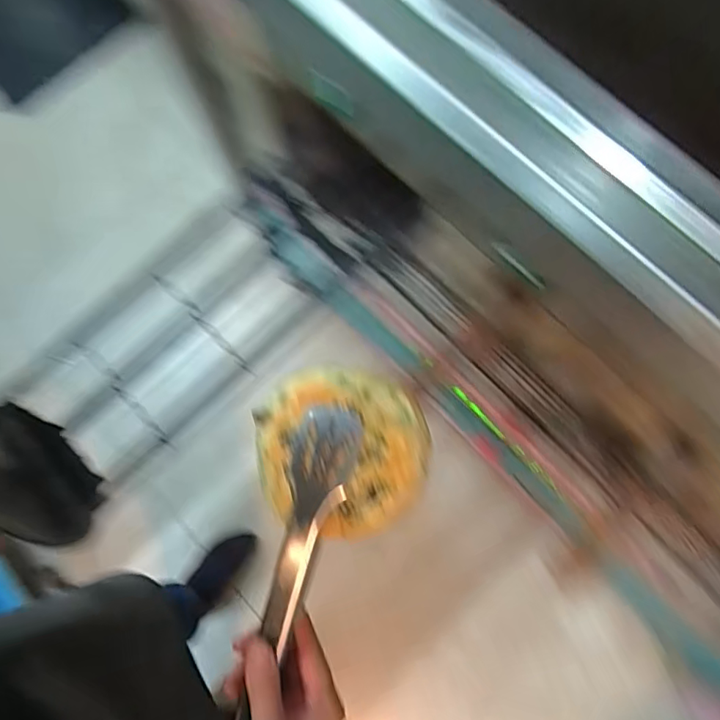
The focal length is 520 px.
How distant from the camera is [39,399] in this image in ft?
1.775

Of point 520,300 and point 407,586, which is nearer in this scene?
point 520,300

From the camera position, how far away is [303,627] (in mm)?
369

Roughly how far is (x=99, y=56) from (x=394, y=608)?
62.95 inches

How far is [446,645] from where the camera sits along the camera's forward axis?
3.543ft

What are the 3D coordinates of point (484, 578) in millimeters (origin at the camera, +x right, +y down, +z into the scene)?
(256, 451, 1079)

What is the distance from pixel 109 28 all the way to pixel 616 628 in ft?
6.248

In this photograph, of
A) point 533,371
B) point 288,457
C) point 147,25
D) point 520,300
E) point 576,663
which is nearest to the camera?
point 288,457

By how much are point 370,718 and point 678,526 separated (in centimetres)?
84.0

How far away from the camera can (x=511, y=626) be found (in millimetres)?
1050

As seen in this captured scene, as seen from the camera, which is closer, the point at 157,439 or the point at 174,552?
the point at 157,439

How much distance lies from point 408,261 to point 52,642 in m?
0.576

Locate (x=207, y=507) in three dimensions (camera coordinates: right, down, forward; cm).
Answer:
(-33.3, 32.2, 114.6)

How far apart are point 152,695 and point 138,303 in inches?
18.83

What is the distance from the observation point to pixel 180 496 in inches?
45.75

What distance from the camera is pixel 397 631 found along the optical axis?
1.103m

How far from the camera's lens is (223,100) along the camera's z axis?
2.033ft

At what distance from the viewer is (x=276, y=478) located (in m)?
0.349

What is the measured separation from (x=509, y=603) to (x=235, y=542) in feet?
1.890

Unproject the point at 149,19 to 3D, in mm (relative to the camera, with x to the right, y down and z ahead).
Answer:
(-550, -891, 1371)

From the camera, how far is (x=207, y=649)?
1.005 metres

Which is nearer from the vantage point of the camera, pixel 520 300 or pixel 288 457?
pixel 288 457

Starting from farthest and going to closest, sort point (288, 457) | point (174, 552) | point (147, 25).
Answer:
1. point (147, 25)
2. point (174, 552)
3. point (288, 457)
